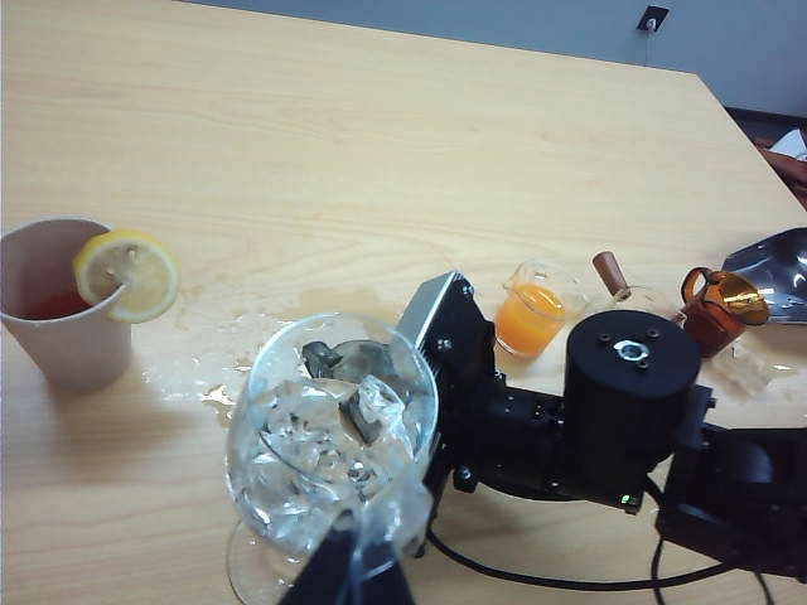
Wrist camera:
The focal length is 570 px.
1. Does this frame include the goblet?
Yes
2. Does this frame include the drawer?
No
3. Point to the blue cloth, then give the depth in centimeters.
No blue cloth in this image
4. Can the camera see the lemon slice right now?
Yes
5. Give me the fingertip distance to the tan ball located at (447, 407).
Not visible
